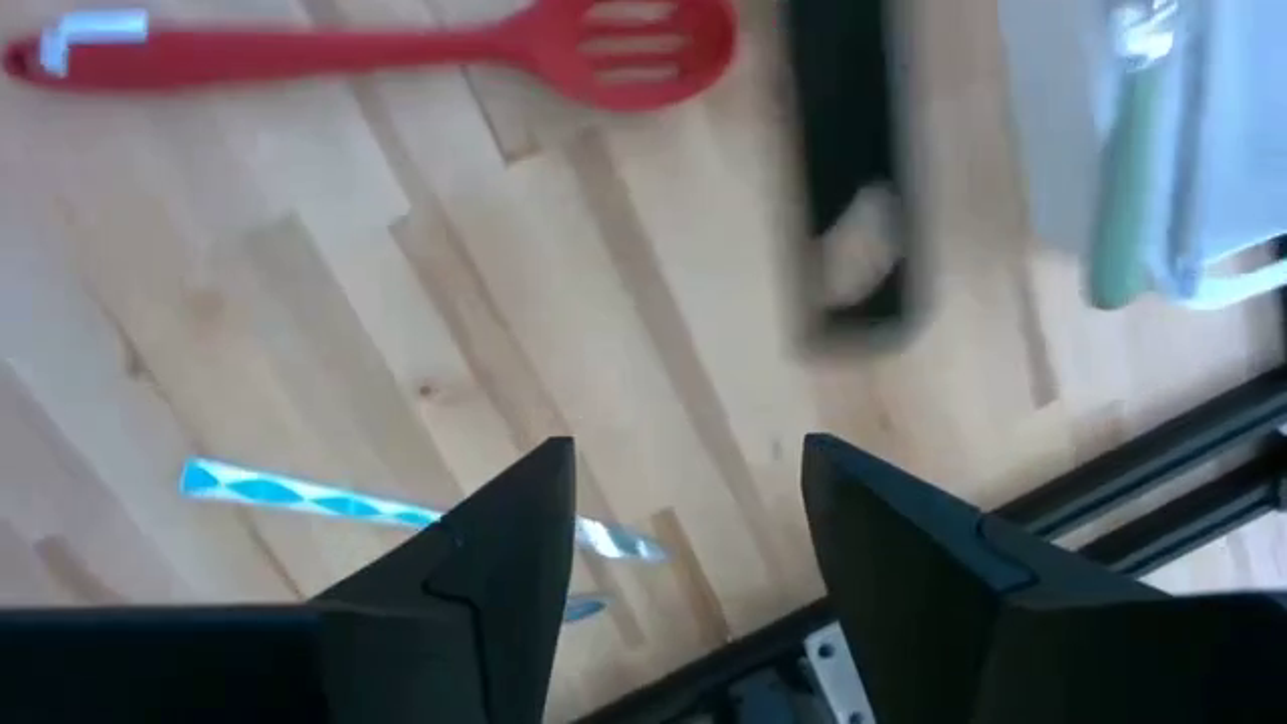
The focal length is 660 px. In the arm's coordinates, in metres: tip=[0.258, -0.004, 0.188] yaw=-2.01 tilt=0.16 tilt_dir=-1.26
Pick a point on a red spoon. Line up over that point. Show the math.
Red spoon: at (632, 53)
Going straight down, the gripper lands at: (612, 290)
Offset right in the image ~ 0.009 m
Offset up in the image ~ 0.099 m
Image right, in the arm's axes = (cos(yaw), sin(yaw)) = (cos(-2.01), sin(-2.01)) = (-0.425, -0.905)
Image up, in the arm's axes = (-sin(yaw), cos(yaw)) = (0.905, -0.425)
Move = offset right * image right + offset up * image up = 0.009 * (-0.425, -0.905) + 0.099 * (0.905, -0.425) = (0.086, -0.050) m
New position = tip + move = (0.258, -0.004) + (0.086, -0.050) = (0.344, -0.054) m
Length of the move = sqrt(0.086**2 + (-0.050)**2) = 0.099 m
Lined up before moving (within 0.02 m)? 0.099 >= 0.02, so no
